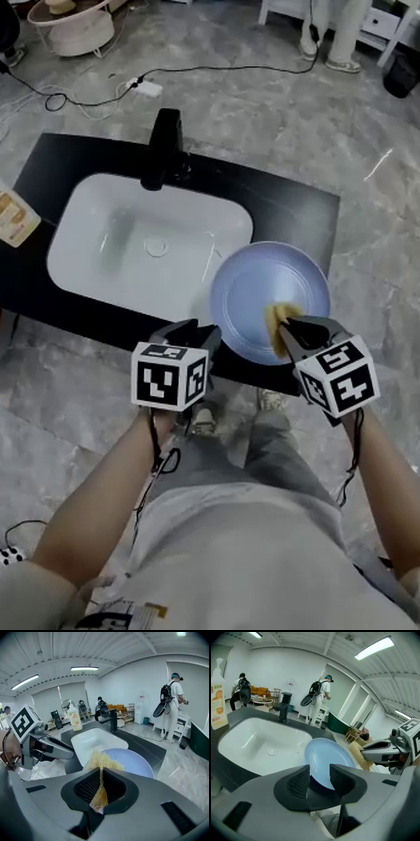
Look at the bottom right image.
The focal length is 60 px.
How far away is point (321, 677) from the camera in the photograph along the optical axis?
6.362 feet

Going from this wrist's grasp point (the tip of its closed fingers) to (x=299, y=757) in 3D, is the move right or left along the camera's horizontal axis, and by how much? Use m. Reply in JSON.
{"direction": "left", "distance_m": 0.112}

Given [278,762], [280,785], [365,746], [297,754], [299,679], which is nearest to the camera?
[280,785]

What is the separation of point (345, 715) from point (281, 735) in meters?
3.359

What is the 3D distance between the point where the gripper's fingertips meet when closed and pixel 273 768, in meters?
0.309

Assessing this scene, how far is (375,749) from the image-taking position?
0.114m

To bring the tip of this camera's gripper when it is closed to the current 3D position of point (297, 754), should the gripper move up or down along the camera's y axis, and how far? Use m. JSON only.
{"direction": "down", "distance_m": 0.061}

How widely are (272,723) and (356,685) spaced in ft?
11.807

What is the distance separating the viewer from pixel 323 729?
93.48 inches

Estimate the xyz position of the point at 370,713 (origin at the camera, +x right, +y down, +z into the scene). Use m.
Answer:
(3.376, -1.423, 2.849)

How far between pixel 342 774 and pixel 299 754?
0.349 m

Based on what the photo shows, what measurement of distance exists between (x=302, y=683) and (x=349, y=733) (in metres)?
2.833

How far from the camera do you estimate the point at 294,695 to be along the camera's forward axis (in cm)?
222.1

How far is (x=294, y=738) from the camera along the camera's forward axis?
1.267 feet

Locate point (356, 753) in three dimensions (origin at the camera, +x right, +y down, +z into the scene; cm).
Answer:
(10.5, 4.4, 13.5)

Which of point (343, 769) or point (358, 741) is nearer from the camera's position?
point (343, 769)

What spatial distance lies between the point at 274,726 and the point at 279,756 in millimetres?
187

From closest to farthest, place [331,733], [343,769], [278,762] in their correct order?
[343,769]
[278,762]
[331,733]

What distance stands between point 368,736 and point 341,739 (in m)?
1.220

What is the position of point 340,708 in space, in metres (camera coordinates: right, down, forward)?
(1.232, -1.432, 2.780)

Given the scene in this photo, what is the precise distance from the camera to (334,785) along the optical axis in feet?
0.255

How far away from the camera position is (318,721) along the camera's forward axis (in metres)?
2.494

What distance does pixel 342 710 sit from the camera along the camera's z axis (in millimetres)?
2805

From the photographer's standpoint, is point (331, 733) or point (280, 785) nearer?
point (280, 785)

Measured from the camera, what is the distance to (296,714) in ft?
8.309

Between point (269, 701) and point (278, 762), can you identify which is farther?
point (269, 701)

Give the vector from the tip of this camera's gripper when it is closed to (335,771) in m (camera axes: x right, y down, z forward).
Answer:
(0.013, 0.000, -0.031)
